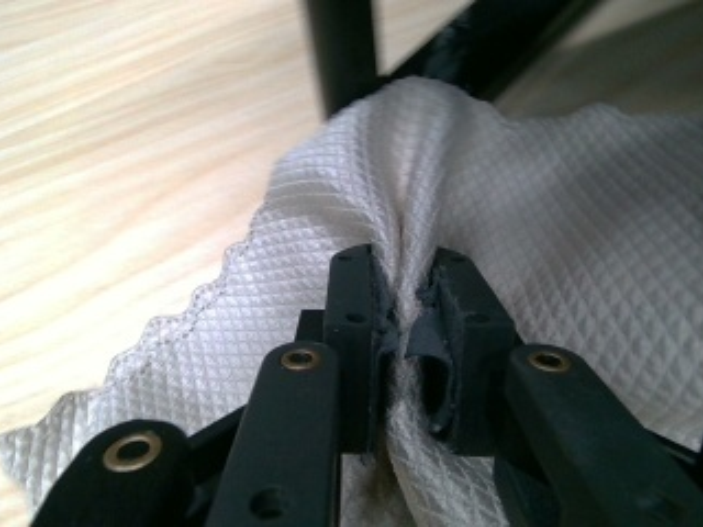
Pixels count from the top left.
| point (697, 82) observed depth | 0.150 metres |
| foreground pick, point (176, 154) vs point (110, 60) | point (176, 154) |
| estimated depth of point (218, 130) | 0.164 metres |
| sensor-to-point (392, 396) distance | 0.081 metres |
| Euclidean distance point (218, 130) to point (176, 154) | 0.016 metres |
| d(point (392, 396), point (110, 60)) | 0.184 metres |
| depth to point (370, 148) | 0.100 metres |
| sensor-to-point (398, 380) distance | 0.082 metres |
